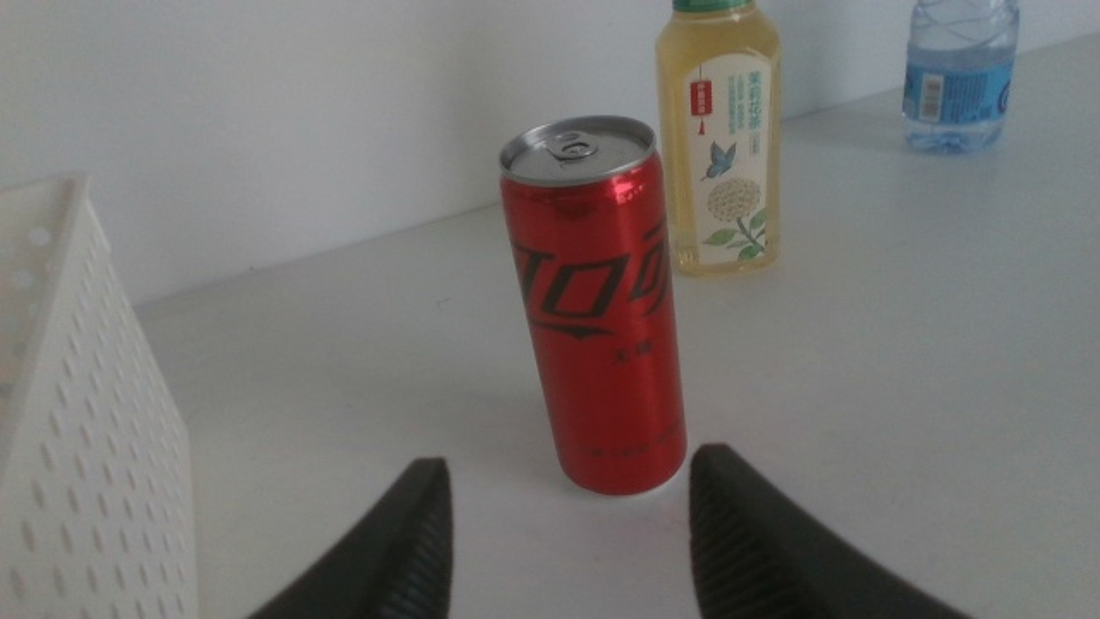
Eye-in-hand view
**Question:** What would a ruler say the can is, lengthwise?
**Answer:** 148 mm

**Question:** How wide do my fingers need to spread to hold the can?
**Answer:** 51 mm

